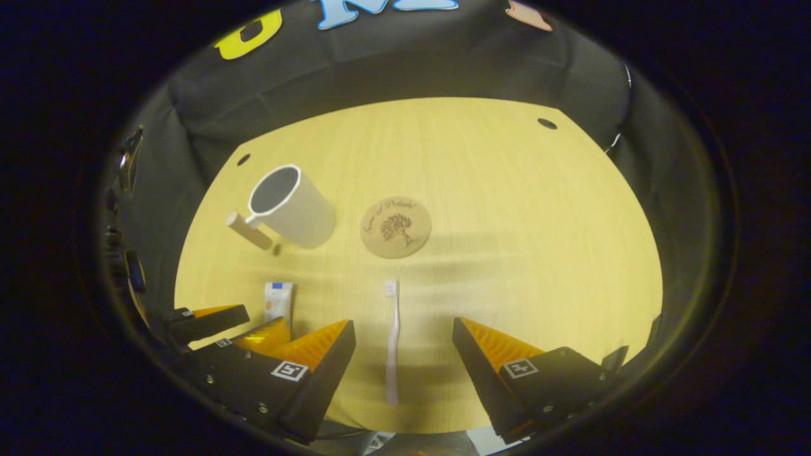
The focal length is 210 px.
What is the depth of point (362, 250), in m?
0.246
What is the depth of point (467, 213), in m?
0.238
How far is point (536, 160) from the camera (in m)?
0.252
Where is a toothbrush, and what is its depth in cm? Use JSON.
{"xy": [393, 287], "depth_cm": 21.2}
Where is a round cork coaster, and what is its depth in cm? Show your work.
Pixel: (401, 238)
Endpoints: (360, 227), (431, 227)
Span in pixels = 431 - 360 = 71 px
True span ≈ 8.6 cm
Distance from the camera = focal length · true span / span in pixels = 210 · 8.6 / 71 = 25.4 cm
